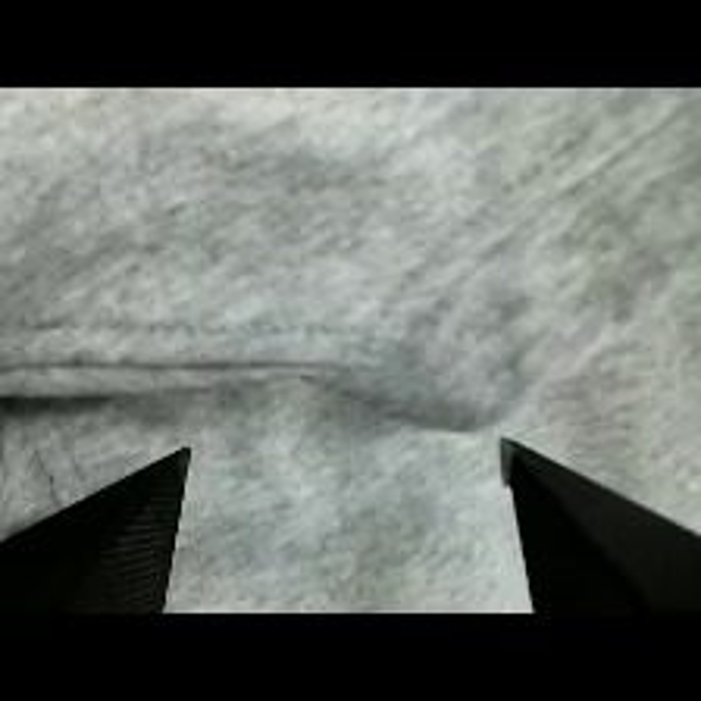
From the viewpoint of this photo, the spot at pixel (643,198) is 200 millimetres away.
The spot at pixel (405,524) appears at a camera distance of 208 millimetres.
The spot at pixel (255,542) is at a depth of 199 millimetres.
